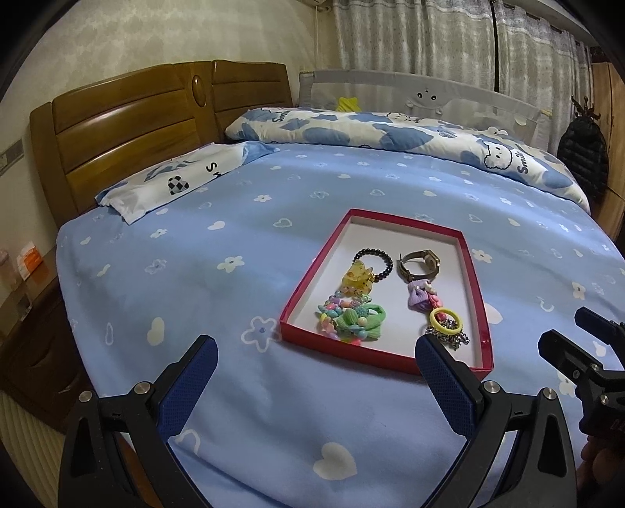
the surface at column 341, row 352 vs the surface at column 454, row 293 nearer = surface at column 341, row 352
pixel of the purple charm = column 419, row 299
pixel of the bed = column 175, row 274
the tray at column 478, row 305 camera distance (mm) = 244
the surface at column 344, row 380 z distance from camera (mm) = 200
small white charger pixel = Not in frame
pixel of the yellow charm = column 355, row 279
